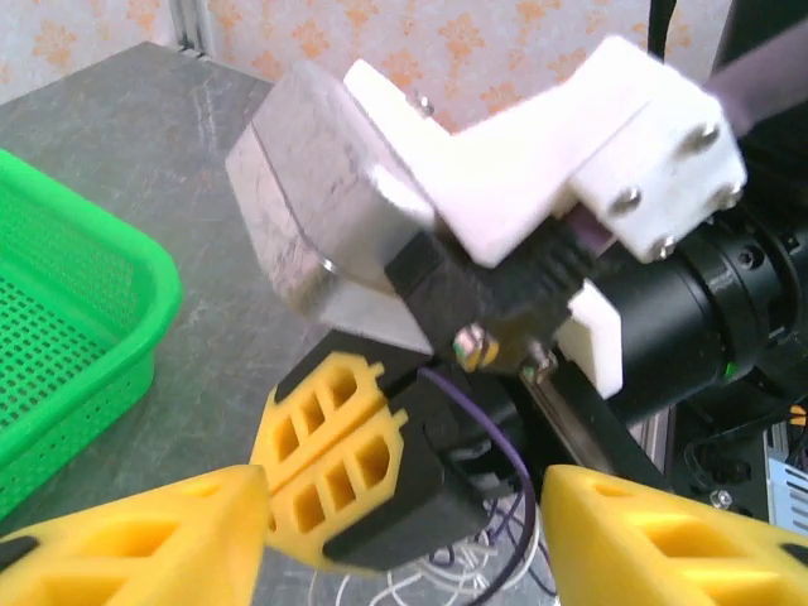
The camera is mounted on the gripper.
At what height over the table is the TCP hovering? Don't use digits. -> Twenty-four centimetres.
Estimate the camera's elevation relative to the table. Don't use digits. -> Thirty-three centimetres.
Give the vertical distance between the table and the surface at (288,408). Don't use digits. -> Twenty centimetres.
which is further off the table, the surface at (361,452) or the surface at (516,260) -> The surface at (516,260).
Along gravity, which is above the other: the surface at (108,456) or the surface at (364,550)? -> The surface at (364,550).
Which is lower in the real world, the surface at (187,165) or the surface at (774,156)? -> The surface at (187,165).
